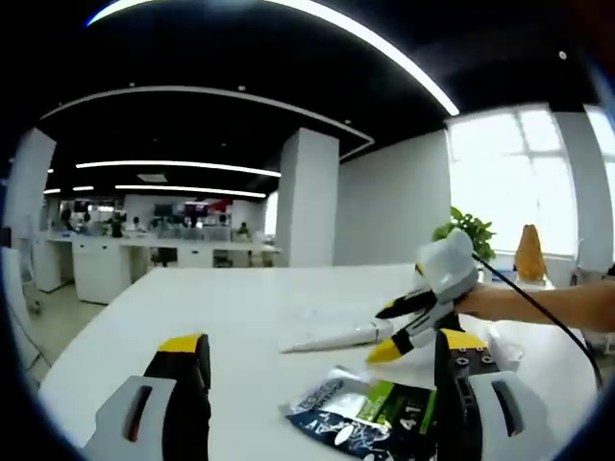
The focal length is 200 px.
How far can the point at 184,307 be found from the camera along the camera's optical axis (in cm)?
36.0

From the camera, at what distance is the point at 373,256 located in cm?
327.2

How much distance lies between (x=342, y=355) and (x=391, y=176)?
3177mm

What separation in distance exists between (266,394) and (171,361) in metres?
0.153

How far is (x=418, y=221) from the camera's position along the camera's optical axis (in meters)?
2.540

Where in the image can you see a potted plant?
(468,229)

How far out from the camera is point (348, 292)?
62.5 cm

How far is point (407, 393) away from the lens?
0.162 metres

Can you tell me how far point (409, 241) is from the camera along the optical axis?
8.714 feet

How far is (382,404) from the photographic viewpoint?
0.491ft

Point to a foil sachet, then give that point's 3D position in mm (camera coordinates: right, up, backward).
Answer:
(371, 411), at (52, -164, -142)

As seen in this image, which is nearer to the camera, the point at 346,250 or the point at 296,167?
the point at 296,167

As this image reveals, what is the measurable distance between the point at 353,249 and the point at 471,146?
2.653 meters

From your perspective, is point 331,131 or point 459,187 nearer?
point 459,187

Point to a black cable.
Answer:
(539,302)

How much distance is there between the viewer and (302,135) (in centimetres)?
275.2

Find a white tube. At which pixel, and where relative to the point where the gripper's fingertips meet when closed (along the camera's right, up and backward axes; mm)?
(332, 336), offset (26, -94, -165)

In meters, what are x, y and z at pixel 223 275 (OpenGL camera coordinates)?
(-0.368, -0.128, -0.729)

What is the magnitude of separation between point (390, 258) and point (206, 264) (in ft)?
8.231

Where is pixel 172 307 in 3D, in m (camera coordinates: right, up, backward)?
(-0.316, -0.142, -0.343)

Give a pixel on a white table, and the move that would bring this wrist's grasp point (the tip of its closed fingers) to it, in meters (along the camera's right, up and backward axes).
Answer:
(221, 308), offset (-0.210, -0.097, -0.274)

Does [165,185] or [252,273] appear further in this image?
[165,185]
